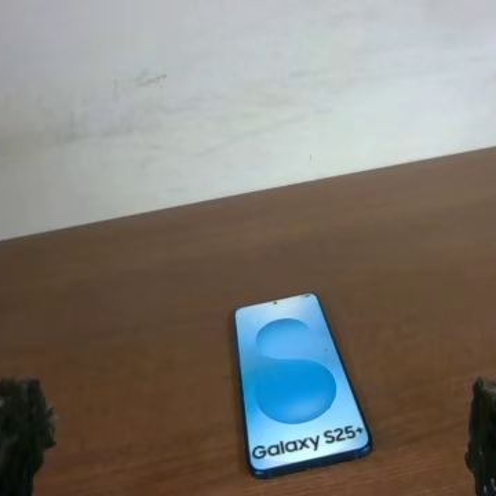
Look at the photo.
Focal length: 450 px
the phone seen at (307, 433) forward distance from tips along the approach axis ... 4.9 inches
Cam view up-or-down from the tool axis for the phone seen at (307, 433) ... down
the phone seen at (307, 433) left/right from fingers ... 1.0 inches right
